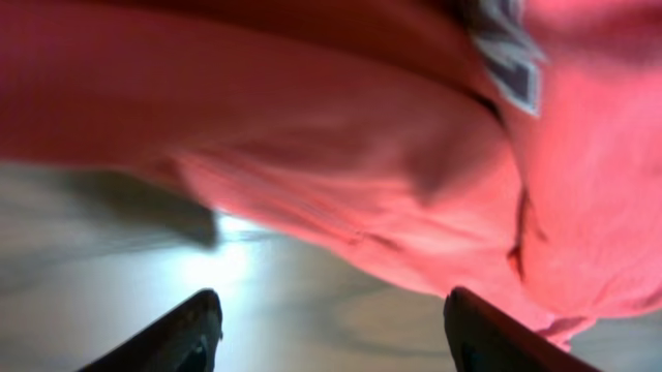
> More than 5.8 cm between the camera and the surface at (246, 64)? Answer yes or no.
Yes.
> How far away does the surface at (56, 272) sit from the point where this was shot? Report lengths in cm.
9.6 cm.
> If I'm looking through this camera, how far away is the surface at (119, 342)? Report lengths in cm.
11.5 cm.
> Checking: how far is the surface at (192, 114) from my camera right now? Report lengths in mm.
86 mm.
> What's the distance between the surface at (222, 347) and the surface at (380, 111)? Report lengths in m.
0.107 m.
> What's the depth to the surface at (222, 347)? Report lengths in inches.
5.1 in.
